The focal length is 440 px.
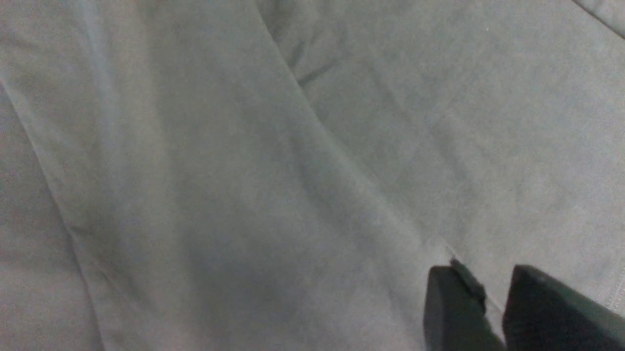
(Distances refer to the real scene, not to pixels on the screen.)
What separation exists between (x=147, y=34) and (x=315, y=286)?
171 millimetres

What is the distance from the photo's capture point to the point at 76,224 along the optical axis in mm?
245

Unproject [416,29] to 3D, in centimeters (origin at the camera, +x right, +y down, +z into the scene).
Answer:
(5.6, -9.2, 26.5)

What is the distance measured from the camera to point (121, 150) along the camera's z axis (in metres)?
0.247

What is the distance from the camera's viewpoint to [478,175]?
26.6cm

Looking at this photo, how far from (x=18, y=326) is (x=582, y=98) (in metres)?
0.354

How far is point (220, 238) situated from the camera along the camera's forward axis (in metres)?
0.250

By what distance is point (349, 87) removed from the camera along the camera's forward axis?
0.854 ft

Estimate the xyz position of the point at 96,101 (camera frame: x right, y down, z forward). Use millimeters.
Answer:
(-124, -46, 246)

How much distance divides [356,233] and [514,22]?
16.1 cm

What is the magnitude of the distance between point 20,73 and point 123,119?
6.1cm

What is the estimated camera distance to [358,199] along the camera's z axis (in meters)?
0.259

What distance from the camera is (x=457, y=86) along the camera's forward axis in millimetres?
267

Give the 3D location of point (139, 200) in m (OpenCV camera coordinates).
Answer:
(-0.101, 0.009, 0.247)

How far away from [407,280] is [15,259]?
8.64 inches

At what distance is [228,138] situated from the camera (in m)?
0.252

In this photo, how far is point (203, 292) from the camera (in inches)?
9.82

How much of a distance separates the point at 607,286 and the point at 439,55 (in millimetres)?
174
